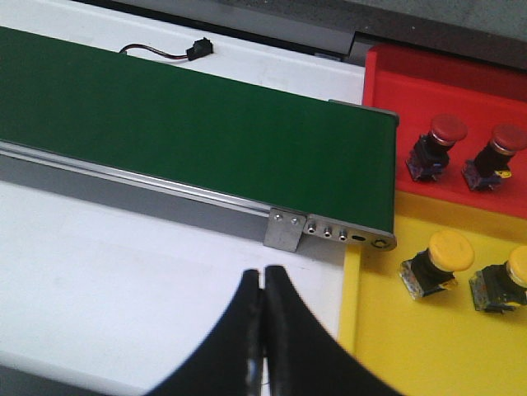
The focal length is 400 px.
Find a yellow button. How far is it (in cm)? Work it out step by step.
Pixel: (450, 249)
Edges: (429, 250), (473, 250)
Apparent span = 473 - 429 = 44 px
Real span ≈ 3.7 cm
Distance = focal length · real span / apparent span = 400 · 3.7 / 44 = 33.6 cm
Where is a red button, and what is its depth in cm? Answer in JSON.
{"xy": [509, 136], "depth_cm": 42.5}
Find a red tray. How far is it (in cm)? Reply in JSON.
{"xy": [416, 84], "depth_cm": 58.3}
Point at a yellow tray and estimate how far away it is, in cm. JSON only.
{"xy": [429, 346], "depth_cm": 37.0}
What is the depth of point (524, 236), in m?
0.440
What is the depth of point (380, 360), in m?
0.358
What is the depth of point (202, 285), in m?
0.384
